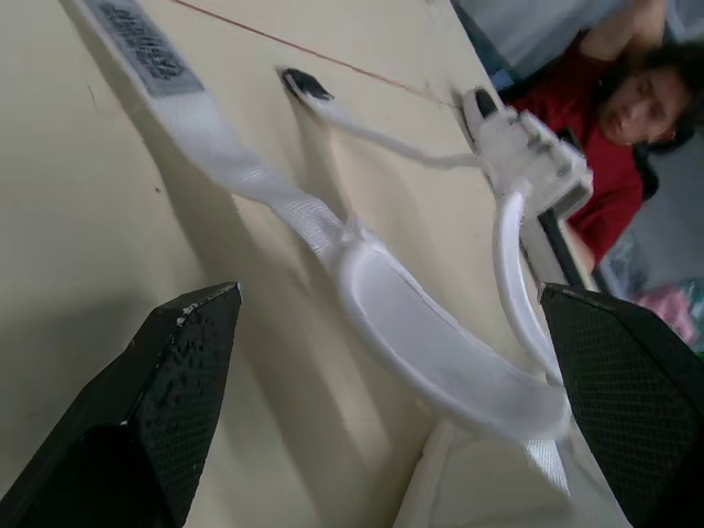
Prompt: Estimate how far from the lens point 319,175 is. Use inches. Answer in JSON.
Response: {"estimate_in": 7.5}

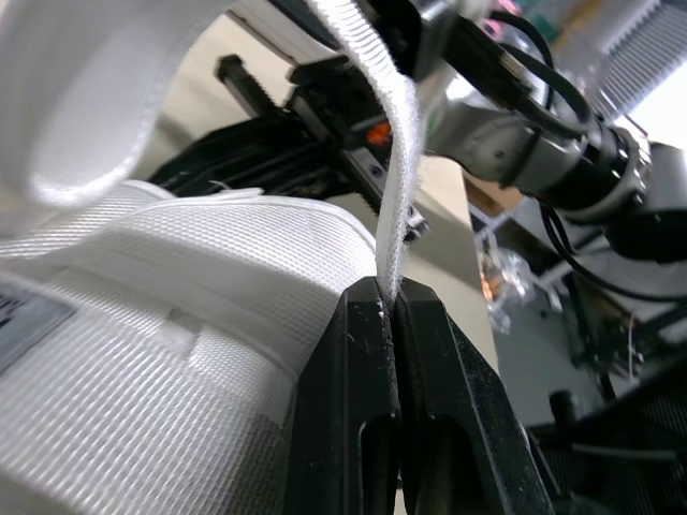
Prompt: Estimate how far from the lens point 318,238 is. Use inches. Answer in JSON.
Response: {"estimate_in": 4.5}

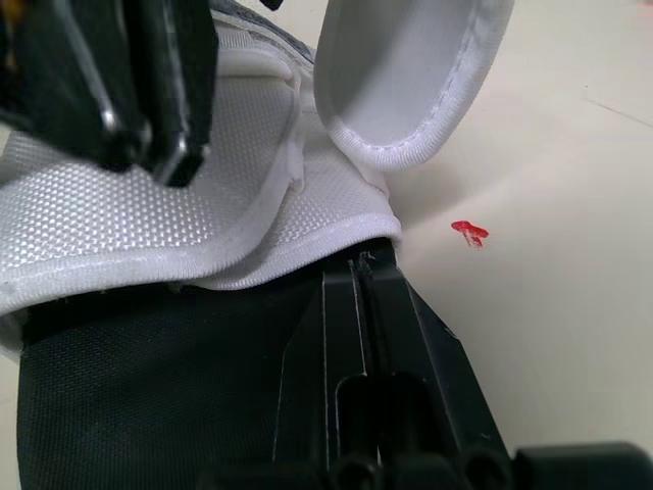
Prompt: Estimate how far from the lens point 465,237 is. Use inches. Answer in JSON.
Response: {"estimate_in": 5.1}

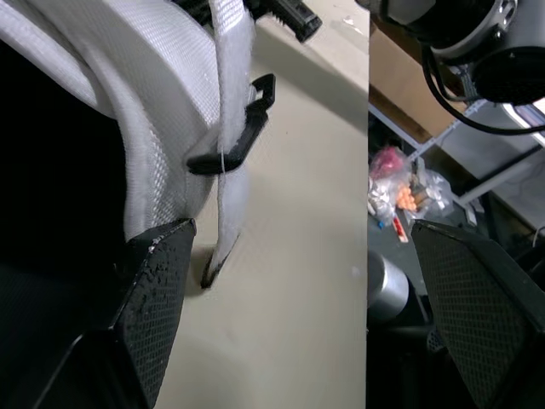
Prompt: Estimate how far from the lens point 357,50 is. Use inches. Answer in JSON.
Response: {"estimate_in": 15.2}

